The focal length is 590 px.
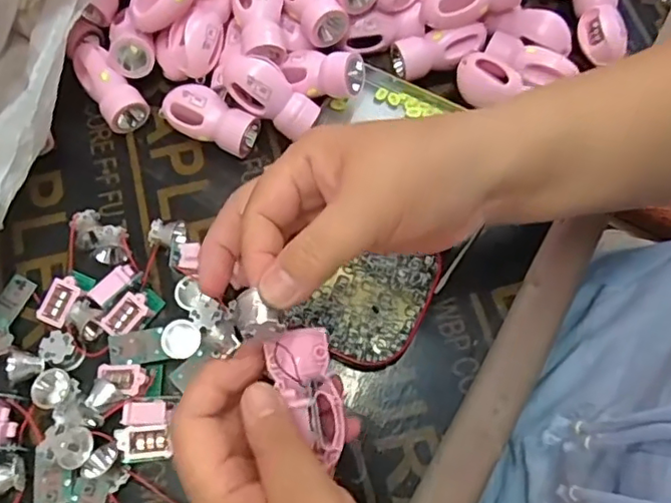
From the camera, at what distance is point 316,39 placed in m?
0.403

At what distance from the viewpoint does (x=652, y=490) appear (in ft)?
0.745

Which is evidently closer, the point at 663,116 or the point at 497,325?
the point at 663,116

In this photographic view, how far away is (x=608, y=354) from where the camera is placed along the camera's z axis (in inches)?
13.54

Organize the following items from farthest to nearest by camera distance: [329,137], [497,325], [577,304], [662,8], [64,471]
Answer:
[662,8], [577,304], [497,325], [64,471], [329,137]

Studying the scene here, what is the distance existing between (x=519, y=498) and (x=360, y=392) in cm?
11.2

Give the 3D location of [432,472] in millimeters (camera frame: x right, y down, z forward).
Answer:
(55, 126, 338)

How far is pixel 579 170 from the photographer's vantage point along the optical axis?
0.908 feet

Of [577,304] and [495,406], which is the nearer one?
[495,406]

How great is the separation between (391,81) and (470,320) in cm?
18.0

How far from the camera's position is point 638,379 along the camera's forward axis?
1.025 feet

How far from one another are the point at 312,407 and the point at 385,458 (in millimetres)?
94

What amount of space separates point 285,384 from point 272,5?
0.259m

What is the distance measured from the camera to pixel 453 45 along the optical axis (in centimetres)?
42.0

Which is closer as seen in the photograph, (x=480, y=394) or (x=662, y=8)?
(x=480, y=394)

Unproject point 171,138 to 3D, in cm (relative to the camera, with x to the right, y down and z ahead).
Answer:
(-11.7, -8.0, 41.4)

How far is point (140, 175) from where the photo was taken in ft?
1.336

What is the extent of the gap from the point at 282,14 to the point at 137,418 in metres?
0.289

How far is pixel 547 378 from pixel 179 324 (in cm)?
23.3

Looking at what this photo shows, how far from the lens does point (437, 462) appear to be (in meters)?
0.341

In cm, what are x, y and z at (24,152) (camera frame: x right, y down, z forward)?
(-18.5, -5.9, 34.6)

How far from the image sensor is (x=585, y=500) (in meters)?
0.267

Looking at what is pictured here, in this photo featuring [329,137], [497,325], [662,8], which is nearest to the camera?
[329,137]
